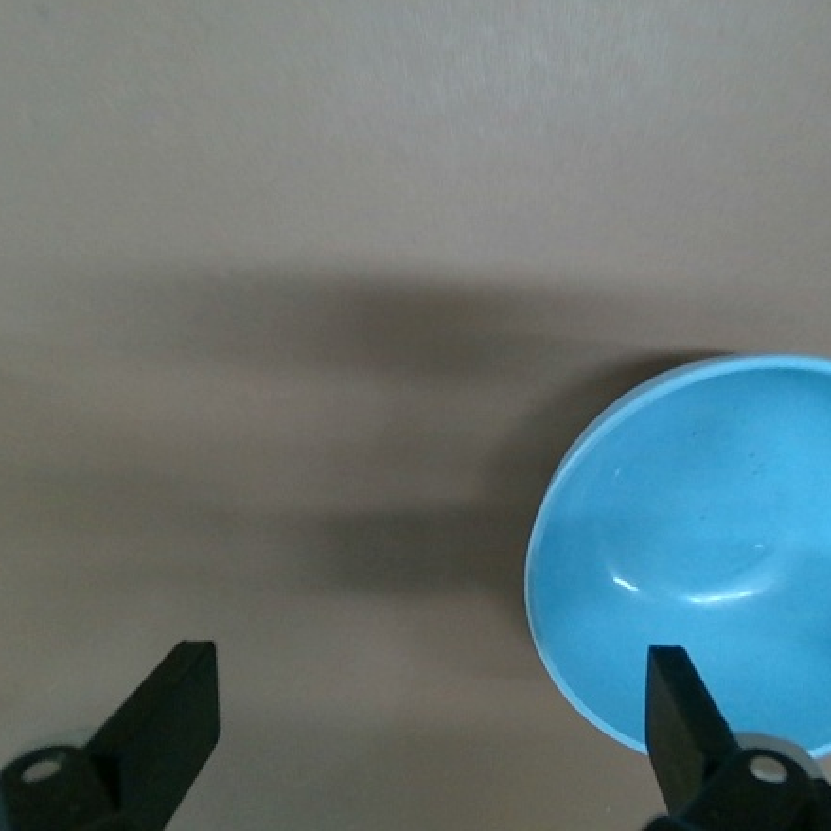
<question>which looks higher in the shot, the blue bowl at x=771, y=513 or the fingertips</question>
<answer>The blue bowl at x=771, y=513</answer>
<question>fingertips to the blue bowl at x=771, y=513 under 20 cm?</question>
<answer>Yep</answer>
